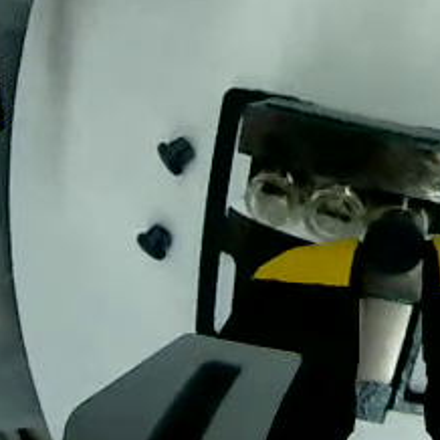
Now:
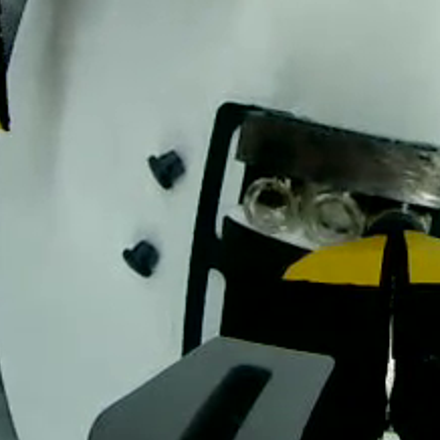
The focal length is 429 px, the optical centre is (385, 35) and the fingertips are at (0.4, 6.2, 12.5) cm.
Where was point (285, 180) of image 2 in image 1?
[286, 174]
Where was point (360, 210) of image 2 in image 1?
[361, 205]
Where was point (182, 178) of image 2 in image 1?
[192, 164]
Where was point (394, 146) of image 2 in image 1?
[396, 138]
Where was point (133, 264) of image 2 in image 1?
[146, 247]
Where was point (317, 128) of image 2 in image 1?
[319, 119]
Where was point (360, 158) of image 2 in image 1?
[361, 152]
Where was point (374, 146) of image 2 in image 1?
[375, 139]
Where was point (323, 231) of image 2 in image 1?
[324, 224]
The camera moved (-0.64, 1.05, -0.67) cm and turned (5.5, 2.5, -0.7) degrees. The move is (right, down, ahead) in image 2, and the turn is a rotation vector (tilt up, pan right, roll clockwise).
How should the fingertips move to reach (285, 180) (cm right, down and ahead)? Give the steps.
In image 1: (286, 174)
Lens distortion: significant, but it mostly cancels in the depth
Corrected for the turn = (286, 174) rotated by (-5.5, -2.5, 0.7) degrees = (260, 222)
Parallax in y = 222 - 180 = 42 px
Pixels from centre = 222 - 35 = 187 px
Depth = (focal length * move down - pixels from centre * move ahead) / parallax = (429 * 1.05 - 187 * (-0.67)) / 42 = (450.45 - (-125.29)) / 42 = 575.74 / 42 = 13.7 cm
Right of the camera ~ -3.4 cm
Down from the camera ~ 4.9 cm
Offset = (right, down, depth) - fingertips = (-3.4, 4.9, 13.7) - (0.4, 6.2, 12.5) = (-3.8, -1.3, 1.2) cm
Between the fingers? maybe
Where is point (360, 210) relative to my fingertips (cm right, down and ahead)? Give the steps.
In image 1: (361, 205)
Lens distortion: significant, but it mostly cancels in the depth
Corrected for the turn = (361, 205) rotated by (-5.5, -2.5, 0.7) degrees = (338, 255)
Parallax in y = 255 - 210 = 45 px
Pixels from centre = 255 - 35 = 220 px
Depth = (focal length * move down - pixels from centre * move ahead) / parallax = (429 * 1.05 - 220 * (-0.67)) / 45 = (450.45 - (-147.4)) / 45 = 597.85 / 45 = 13.3 cm
Right of the camera ~ -0.8 cm
Down from the camera ~ 5.8 cm
Offset = (right, down, depth) - fingertips = (-0.8, 5.8, 13.3) - (0.4, 6.2, 12.5) = (-1.2, -0.4, 0.8) cm
Between the fingers? maybe
